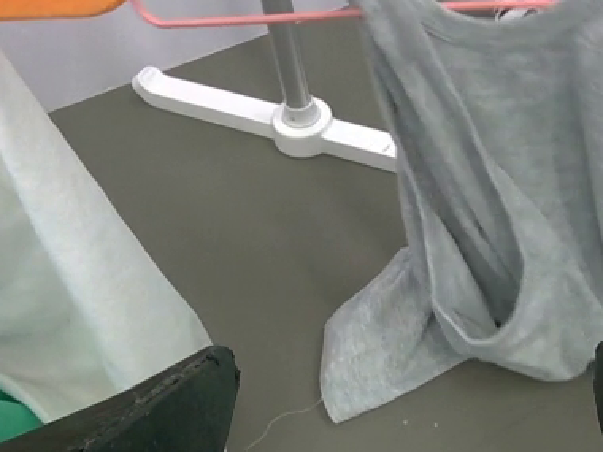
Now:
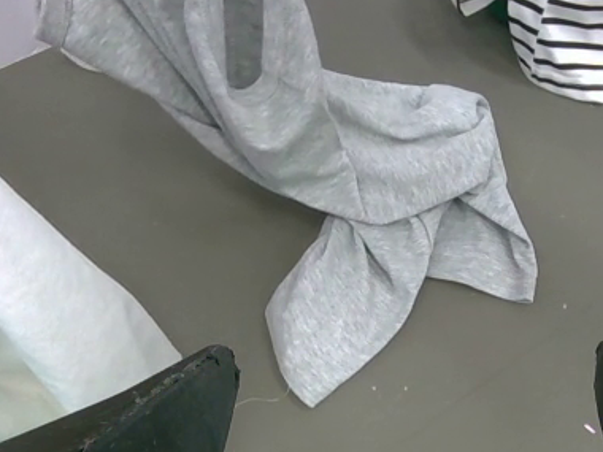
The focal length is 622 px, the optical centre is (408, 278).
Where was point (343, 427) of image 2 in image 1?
out of view
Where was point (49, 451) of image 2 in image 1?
on the gripper
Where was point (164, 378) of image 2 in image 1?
on the gripper
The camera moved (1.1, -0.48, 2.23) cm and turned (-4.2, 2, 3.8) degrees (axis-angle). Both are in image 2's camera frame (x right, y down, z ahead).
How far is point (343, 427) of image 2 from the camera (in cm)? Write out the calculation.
Match in image 1: out of view, so can't triangulate
Estimated depth ≈ 40.3 cm
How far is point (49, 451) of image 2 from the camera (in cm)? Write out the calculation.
Match in image 1: it moves with the camera, so can't triangulate
Estimated depth ≈ 8.4 cm
